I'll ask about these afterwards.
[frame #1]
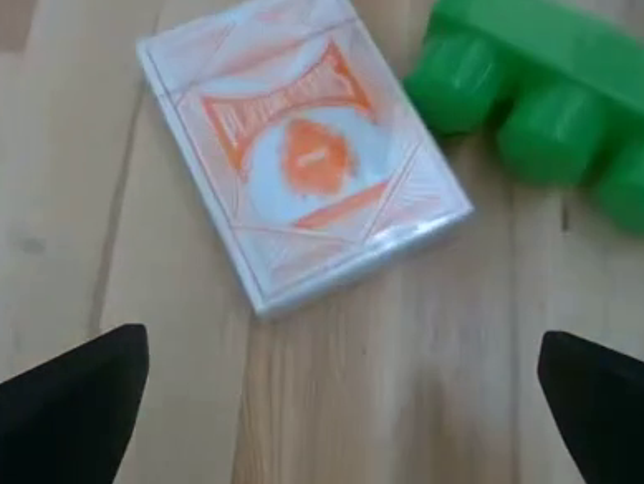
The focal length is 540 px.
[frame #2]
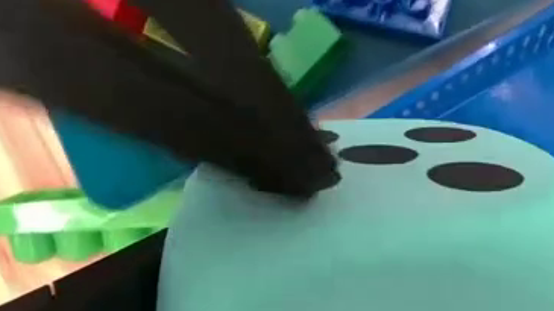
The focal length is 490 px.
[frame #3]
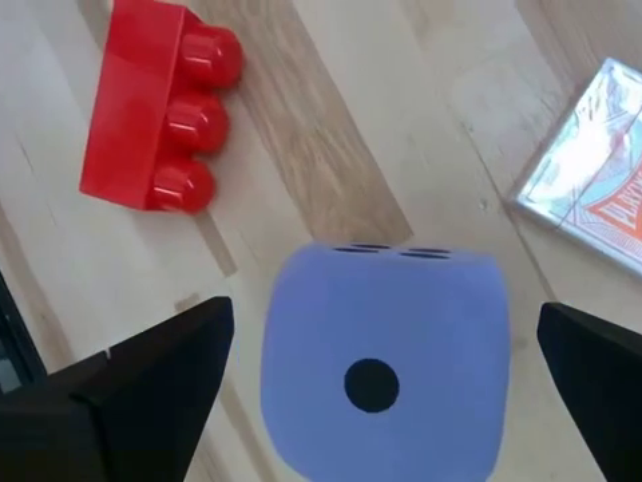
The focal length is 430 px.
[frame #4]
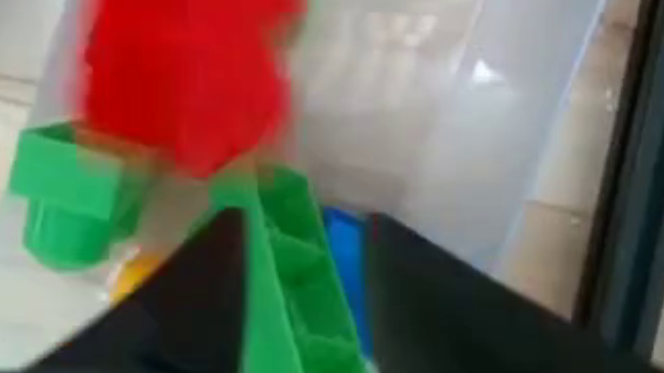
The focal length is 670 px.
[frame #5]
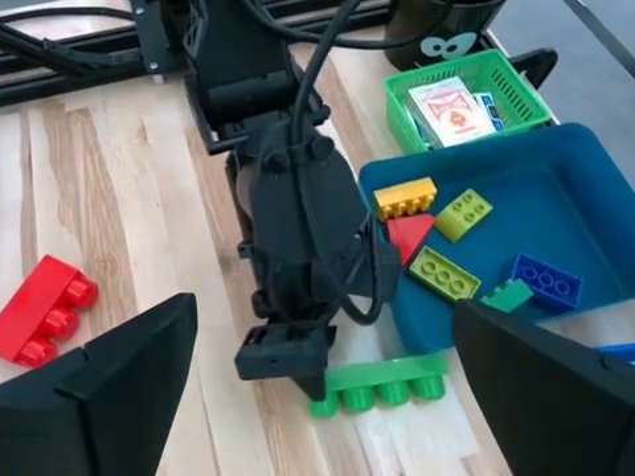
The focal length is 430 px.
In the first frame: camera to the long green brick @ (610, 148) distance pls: 15.7 cm
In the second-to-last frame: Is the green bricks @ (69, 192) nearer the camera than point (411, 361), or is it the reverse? point (411, 361)
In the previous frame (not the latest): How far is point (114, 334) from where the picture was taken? 6.4 cm
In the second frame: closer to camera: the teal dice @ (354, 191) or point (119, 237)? the teal dice @ (354, 191)
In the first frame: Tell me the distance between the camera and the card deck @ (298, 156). 15.2 cm
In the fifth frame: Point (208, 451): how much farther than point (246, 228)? 4.8 cm
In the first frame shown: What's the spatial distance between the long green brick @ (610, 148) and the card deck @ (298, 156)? 8.9 cm
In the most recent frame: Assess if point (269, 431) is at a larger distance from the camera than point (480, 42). no
